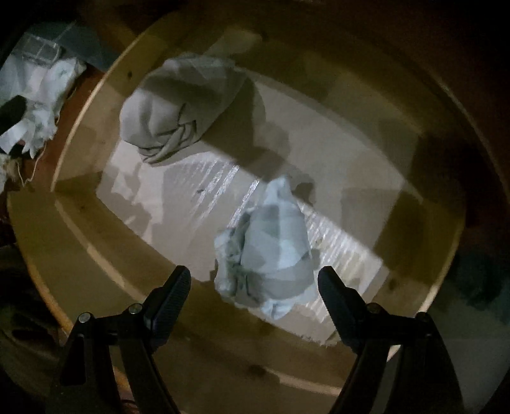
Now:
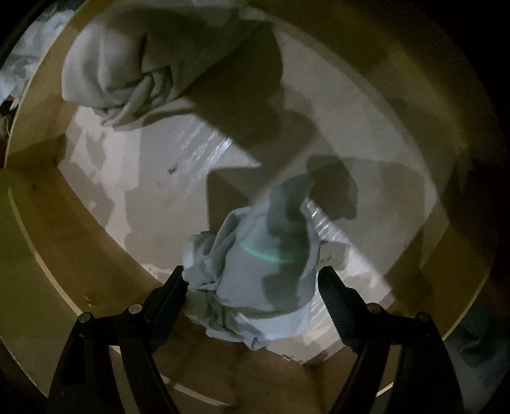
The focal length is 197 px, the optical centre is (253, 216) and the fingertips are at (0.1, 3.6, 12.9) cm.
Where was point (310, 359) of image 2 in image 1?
[328, 338]
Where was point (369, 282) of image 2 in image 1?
[360, 256]
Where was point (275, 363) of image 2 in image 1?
[295, 341]
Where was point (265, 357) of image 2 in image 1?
[285, 335]
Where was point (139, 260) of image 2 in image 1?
[175, 259]
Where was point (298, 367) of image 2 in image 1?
[317, 346]
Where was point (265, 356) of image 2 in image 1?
[286, 335]
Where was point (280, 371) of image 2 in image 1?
[301, 347]
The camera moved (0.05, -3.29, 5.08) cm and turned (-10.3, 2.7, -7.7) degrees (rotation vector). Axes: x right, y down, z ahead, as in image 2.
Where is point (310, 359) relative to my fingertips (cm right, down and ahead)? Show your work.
Match in image 1: (328, 338)
Lens distortion: too large to triangulate
Depth by eye ~ 15.7 cm
Right of the camera ~ 5.9 cm
Down from the camera ~ 14.7 cm
From the fingertips = (right, down, depth) - fingertips = (5.9, 14.7, 15.7) - (0.1, 3.6, 12.9) = (5.8, 11.1, 2.8) cm
Would closing now pinch that exact spot? no
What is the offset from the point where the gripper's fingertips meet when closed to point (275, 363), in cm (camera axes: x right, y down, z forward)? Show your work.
Match in image 1: (295, 341)
Lens distortion: too large to triangulate
Depth by eye ~ 14.4 cm
Right of the camera ~ 2.0 cm
Down from the camera ~ 13.7 cm
From the fingertips = (right, down, depth) - fingertips = (2.0, 13.7, 14.4) - (0.1, 3.6, 12.9) = (1.9, 10.1, 1.5) cm
Would closing now pinch that exact spot? no
